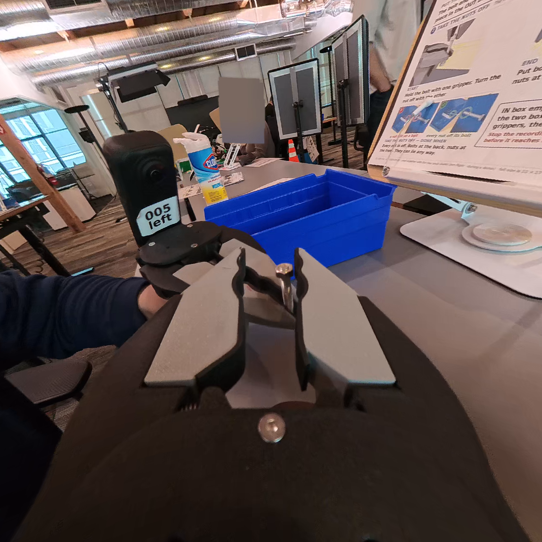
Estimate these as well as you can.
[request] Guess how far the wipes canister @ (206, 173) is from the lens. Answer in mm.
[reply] roughly 760mm
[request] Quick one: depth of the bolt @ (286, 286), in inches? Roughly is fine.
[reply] roughly 5in
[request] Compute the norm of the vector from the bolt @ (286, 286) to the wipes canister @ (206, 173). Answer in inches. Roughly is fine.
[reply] roughly 29in
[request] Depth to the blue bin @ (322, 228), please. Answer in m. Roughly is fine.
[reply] roughly 0.32m
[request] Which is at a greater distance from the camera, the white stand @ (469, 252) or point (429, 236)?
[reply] point (429, 236)
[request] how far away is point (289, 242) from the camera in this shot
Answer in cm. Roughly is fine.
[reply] roughly 32cm
